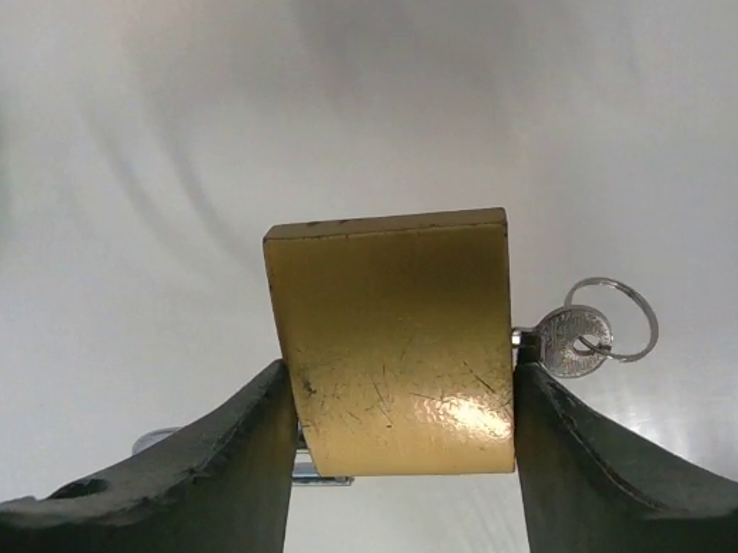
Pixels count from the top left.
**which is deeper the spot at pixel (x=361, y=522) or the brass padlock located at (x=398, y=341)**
spot at pixel (x=361, y=522)

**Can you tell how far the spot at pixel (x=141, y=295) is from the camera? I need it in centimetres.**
25.6

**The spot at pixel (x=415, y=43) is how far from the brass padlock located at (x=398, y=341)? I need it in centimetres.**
9.2

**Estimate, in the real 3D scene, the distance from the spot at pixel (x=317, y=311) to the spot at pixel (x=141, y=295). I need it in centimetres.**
14.9

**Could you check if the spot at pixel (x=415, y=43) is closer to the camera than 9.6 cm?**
No.

